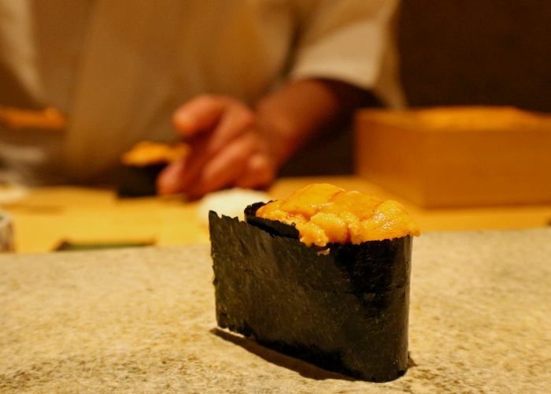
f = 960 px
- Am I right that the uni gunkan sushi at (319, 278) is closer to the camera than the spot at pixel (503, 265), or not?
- Yes
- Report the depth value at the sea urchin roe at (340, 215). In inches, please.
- 8.9 inches
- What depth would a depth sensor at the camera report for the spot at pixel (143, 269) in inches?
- 11.3 inches
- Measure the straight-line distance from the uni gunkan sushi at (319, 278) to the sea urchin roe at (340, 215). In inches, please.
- 0.6 inches
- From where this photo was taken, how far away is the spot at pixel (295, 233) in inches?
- 9.0 inches
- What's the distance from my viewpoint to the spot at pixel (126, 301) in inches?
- 10.4 inches
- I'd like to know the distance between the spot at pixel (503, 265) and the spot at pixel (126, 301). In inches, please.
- 4.4 inches
